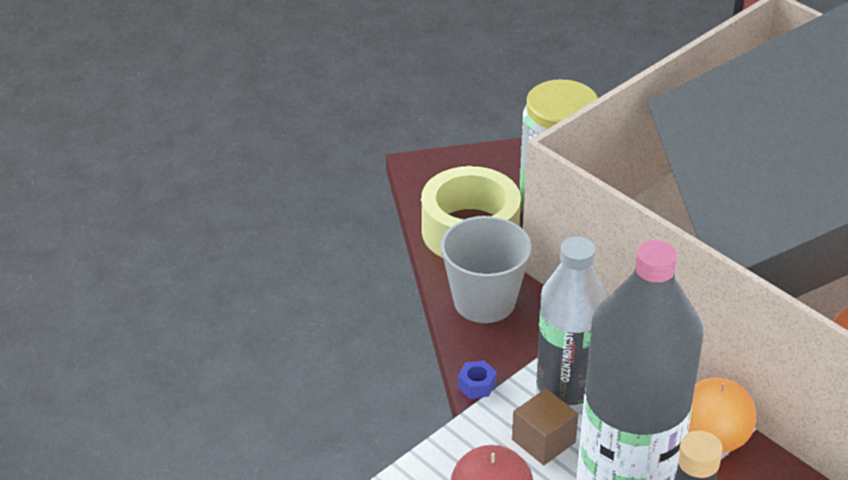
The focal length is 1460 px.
Query: How far do you reckon the nut at (479, 373) is from the surface at (417, 264) (meters)?
Result: 0.18
Query: Verify: the nut at (479, 373) has smaller depth from the camera than the bottle at (640, 374). Return a boolean.
Result: false
Query: Quick check: how far is the surface at (668, 187) from the surface at (490, 325) (meters)?
Result: 0.30
Query: Is the block at (544, 426) less than 2 metres out from the lens? Return a boolean.
Result: true
Query: depth from camera for the cup at (485, 256)
(Unit: meters)
Result: 1.52
Query: Is the surface at (771, 270) set back farther from the camera than the surface at (640, 202)? Return a boolean.
Result: false
Query: The bottle at (640, 374) from the cup at (485, 256), distance (meters)?
Result: 0.41
